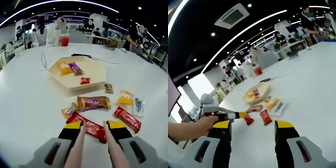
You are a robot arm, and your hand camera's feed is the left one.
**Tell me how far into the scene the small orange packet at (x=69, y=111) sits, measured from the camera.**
0.157 m

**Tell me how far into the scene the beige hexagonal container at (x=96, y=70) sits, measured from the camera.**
0.295 m

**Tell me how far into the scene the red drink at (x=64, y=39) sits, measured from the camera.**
0.588 m

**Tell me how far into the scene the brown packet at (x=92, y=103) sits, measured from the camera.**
0.169 m

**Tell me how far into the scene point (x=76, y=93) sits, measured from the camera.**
0.210 m

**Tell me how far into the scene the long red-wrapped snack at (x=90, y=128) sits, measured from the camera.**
0.127 m

